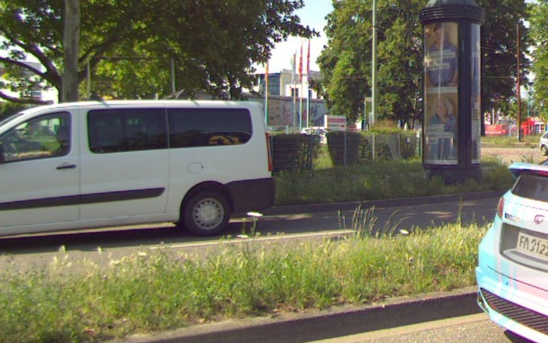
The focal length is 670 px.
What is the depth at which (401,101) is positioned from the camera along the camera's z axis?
73.5 metres

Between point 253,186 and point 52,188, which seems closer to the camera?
point 52,188

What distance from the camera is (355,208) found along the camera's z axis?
12579 mm

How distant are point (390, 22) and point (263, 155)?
62.1m

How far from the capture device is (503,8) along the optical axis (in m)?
74.5

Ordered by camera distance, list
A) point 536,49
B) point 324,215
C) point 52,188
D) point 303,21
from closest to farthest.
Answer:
point 52,188
point 324,215
point 303,21
point 536,49

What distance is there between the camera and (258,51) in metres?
19.5

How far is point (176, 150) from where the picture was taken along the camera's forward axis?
9.96m

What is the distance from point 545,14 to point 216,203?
61387mm

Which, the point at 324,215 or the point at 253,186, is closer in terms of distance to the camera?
the point at 253,186

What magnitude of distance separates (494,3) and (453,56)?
59.8 metres

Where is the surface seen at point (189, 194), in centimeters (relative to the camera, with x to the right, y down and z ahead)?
(-116, 30, 1004)

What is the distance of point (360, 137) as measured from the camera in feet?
98.6

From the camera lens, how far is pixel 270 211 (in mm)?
10488

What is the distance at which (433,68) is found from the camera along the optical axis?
16163 mm

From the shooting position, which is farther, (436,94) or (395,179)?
(436,94)

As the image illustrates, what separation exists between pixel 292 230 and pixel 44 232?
317 cm

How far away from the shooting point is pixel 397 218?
35.0 ft

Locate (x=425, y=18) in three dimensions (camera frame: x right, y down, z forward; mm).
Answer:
(3745, -3664, 16265)

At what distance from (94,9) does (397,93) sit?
5528 cm

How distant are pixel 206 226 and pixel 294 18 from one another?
10.8 m

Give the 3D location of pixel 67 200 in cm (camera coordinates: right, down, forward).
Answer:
(-262, 33, 955)

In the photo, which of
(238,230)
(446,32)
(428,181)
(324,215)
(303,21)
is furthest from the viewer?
(303,21)
